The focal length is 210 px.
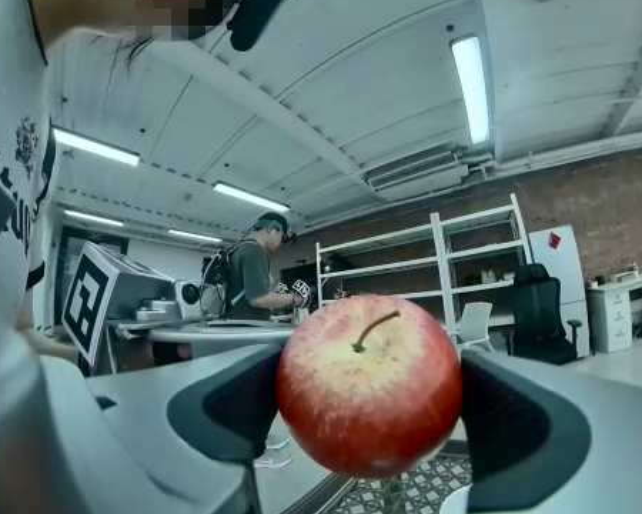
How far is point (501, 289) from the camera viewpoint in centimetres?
203.8

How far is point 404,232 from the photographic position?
250.2cm

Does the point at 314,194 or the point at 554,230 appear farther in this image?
the point at 314,194

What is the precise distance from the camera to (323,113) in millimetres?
1830

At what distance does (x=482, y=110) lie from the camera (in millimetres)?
1213

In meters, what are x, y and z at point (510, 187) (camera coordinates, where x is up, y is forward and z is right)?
(0.915, 2.073, 2.476)

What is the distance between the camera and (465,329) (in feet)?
5.870

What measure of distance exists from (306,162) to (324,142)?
1.794 ft

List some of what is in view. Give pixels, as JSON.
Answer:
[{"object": "apple", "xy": [368, 384]}]

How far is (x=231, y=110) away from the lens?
1772 millimetres

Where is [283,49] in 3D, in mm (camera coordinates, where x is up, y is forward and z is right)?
(1464, 1184, -354)

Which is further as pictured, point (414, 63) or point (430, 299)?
point (430, 299)

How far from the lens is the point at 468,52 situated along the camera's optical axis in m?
0.793

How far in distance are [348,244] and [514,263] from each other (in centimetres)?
222.7

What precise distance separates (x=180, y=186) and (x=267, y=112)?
2200 millimetres

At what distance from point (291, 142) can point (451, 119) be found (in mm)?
1769

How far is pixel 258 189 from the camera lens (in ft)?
10.832

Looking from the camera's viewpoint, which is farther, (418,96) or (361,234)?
(361,234)
